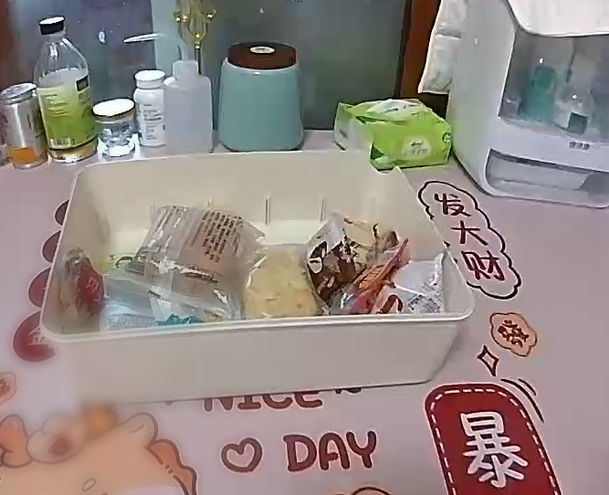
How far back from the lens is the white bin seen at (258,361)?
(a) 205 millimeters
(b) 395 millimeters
b
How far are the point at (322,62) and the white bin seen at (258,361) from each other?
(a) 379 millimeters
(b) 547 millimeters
b
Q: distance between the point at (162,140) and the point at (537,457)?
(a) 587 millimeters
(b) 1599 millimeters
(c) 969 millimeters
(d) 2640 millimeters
a
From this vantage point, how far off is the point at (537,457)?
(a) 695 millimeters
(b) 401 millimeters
b
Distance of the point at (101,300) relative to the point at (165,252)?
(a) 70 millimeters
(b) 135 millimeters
a
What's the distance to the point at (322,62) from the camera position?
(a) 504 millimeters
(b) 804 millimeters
b
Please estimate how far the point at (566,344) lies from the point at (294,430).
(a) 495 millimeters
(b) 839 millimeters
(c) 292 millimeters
c
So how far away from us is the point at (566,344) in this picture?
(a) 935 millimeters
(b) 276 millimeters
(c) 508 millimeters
c
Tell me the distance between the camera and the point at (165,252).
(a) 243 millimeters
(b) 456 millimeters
b
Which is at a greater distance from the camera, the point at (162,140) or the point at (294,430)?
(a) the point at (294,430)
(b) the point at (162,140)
b
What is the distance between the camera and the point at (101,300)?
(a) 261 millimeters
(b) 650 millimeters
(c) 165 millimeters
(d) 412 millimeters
d
